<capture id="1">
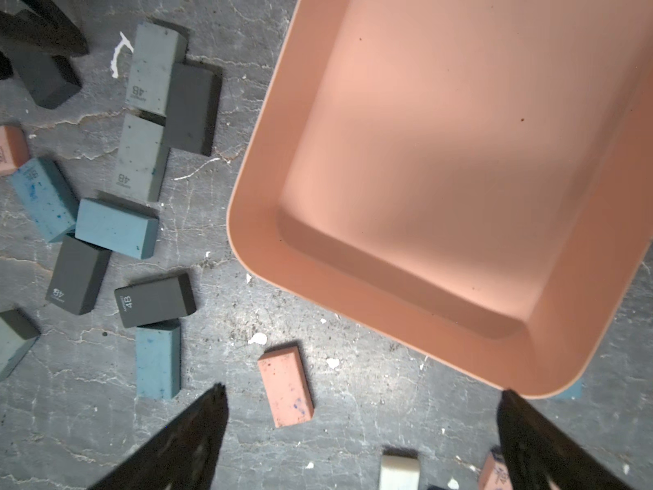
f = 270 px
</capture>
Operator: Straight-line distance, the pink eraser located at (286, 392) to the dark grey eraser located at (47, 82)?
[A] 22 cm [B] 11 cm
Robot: [A] 22 cm
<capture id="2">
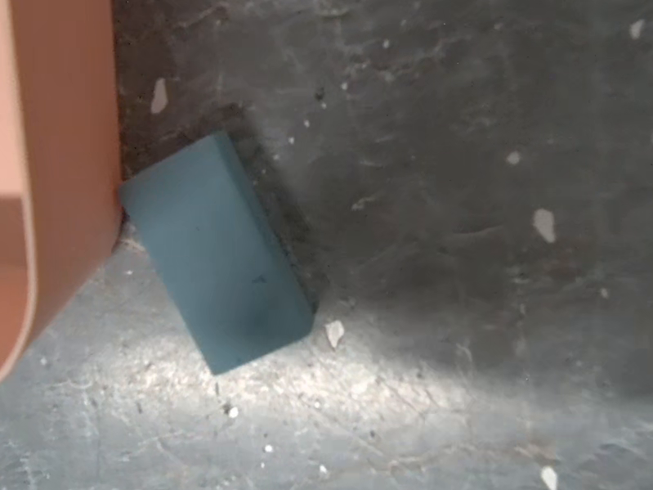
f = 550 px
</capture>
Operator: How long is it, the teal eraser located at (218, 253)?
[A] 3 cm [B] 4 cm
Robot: [B] 4 cm
